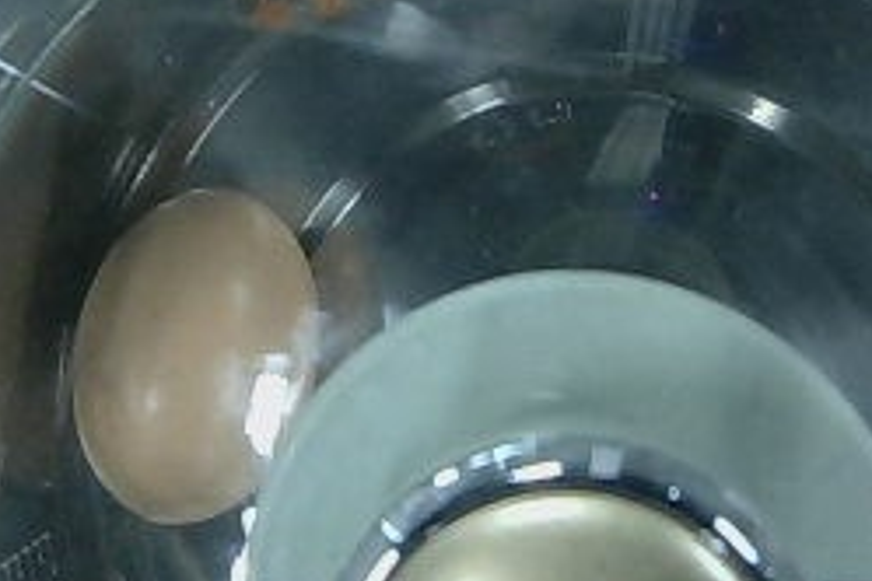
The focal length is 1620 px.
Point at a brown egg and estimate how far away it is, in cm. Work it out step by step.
Location: (194, 348)
Endpoints: (124, 501), (256, 200)
Apparent size = √((256 − 124)² + (501 − 200)²) = 329 px
True size ≈ 5.6 cm
Depth = focal length × true size / apparent size = 1620 × 5.6 / 329 = 27.6 cm
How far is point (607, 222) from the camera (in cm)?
30.1
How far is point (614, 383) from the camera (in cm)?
16.6
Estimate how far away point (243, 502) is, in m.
0.273
